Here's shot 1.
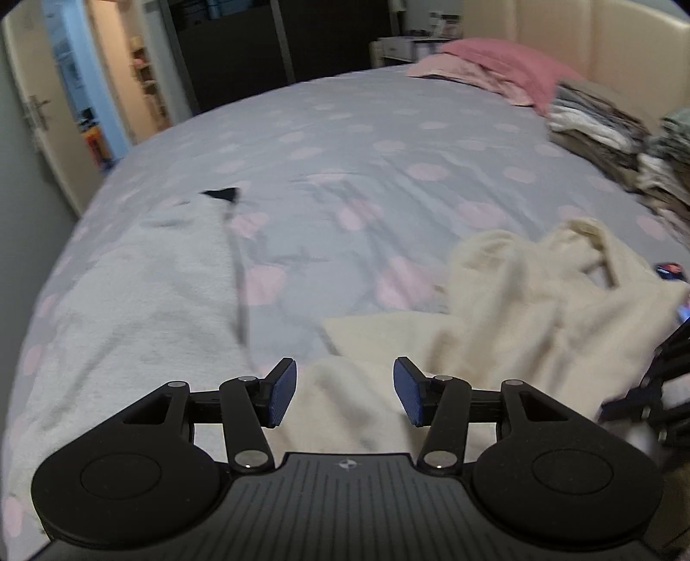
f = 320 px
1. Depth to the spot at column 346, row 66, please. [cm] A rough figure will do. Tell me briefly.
203 cm.
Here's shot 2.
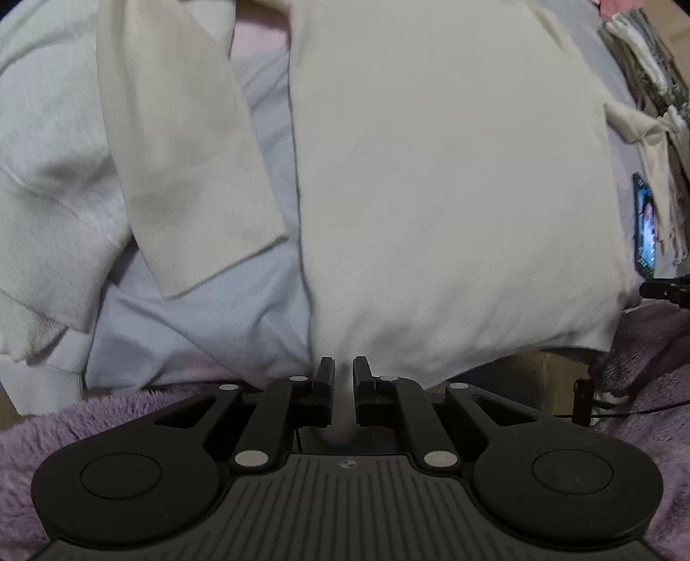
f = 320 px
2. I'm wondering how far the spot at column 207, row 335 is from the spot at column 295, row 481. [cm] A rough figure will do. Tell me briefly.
Straight line: 14 cm.
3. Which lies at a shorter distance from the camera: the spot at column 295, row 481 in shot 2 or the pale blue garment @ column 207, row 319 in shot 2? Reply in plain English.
The spot at column 295, row 481 in shot 2, by the look of it.
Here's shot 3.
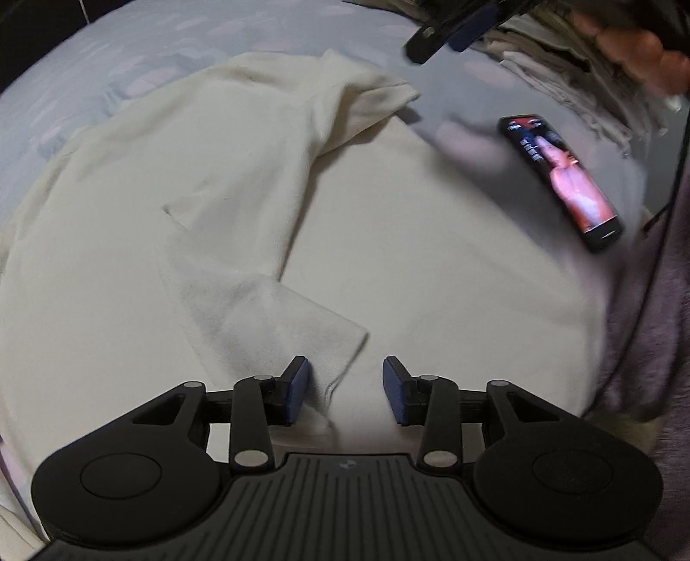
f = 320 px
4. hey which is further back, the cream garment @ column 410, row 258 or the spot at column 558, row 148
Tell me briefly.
The spot at column 558, row 148, I'd say.
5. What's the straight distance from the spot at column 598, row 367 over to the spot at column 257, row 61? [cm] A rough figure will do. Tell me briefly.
approx 40 cm
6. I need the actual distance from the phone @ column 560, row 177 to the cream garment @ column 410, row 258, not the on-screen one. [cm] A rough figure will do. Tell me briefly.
Somewhere around 18 cm.
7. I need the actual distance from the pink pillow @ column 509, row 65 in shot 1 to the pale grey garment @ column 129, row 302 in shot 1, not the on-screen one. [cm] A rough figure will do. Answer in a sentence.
I get 125 cm.
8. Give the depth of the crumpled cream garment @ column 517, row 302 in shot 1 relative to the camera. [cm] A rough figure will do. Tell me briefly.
26 cm from the camera.
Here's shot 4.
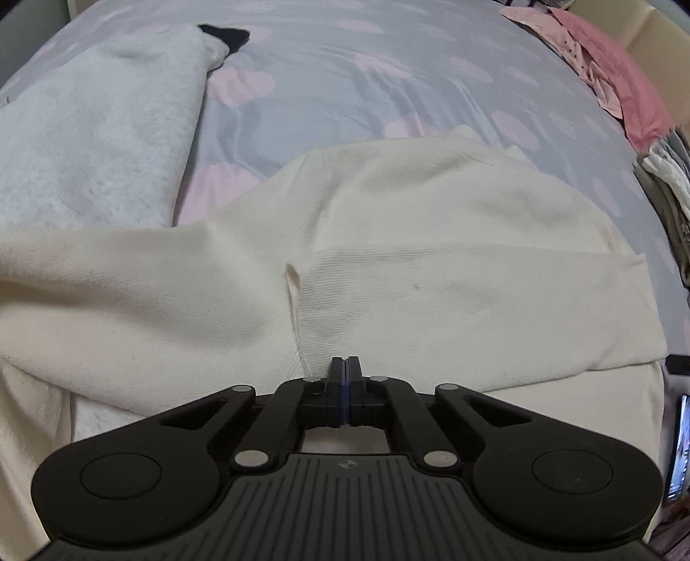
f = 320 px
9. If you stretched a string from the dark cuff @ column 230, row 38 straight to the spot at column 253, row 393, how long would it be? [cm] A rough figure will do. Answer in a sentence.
The distance is about 39 cm.
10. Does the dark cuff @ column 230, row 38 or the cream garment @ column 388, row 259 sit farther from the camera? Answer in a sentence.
It would be the dark cuff.
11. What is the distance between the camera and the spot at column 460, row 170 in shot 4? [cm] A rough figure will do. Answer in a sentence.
I'd say 22 cm.
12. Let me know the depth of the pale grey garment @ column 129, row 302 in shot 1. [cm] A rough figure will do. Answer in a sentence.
I'd say 31 cm.
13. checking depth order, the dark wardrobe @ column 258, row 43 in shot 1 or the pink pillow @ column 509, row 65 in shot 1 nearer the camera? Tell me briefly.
Closer: the pink pillow
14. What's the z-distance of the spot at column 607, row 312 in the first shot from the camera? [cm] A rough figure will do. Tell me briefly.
Close to 27 cm.
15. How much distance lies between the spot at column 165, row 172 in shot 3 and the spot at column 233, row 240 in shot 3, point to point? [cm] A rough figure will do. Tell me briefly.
10 cm or so.
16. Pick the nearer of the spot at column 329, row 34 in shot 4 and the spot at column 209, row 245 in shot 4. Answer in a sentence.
The spot at column 209, row 245 in shot 4 is the nearer one.
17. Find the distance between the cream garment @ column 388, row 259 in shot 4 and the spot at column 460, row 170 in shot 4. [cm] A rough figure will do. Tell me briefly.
11 cm
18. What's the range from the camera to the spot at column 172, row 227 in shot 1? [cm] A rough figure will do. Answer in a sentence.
The spot at column 172, row 227 in shot 1 sits about 47 cm away.
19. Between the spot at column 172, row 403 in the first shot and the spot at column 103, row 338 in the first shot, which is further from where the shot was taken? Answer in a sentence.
My answer is the spot at column 103, row 338 in the first shot.
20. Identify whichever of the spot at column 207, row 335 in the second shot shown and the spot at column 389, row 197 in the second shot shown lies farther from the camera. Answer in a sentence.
My answer is the spot at column 389, row 197 in the second shot shown.
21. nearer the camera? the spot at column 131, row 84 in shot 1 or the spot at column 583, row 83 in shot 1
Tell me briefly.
The spot at column 583, row 83 in shot 1, it seems.
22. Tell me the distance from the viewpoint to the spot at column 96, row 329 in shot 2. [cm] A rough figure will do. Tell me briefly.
15 cm.
